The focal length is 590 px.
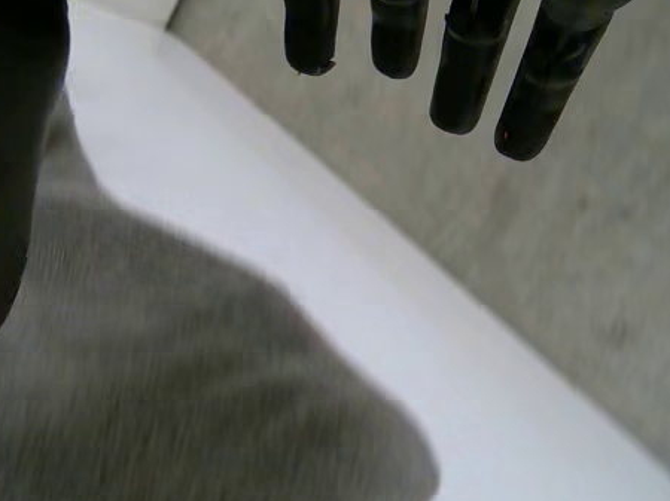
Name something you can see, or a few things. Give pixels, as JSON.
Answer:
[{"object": "towel", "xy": [113, 445]}]

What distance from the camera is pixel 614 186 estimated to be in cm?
62.3

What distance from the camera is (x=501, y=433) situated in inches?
17.44

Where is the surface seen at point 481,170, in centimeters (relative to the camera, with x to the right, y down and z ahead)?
(16.6, -9.1, 69.1)

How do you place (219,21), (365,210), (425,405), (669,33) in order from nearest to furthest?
(425,405)
(669,33)
(365,210)
(219,21)

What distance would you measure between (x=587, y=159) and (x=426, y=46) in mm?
230

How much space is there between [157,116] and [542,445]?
17.33 inches

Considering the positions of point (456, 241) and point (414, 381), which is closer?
point (414, 381)

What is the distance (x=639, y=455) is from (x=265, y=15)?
2.344 ft

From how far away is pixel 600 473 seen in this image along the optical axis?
1.624 ft

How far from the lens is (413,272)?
0.628m

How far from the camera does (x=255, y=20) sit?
85.3 cm

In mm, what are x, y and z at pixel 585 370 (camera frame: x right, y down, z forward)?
(263, 128, 636)

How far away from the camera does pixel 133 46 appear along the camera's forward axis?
2.328ft

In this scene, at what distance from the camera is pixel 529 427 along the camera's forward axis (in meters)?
0.485

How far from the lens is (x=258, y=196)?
0.530 metres

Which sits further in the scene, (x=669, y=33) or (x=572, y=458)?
(x=669, y=33)

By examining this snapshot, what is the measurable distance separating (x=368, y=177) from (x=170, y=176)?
14.17 inches
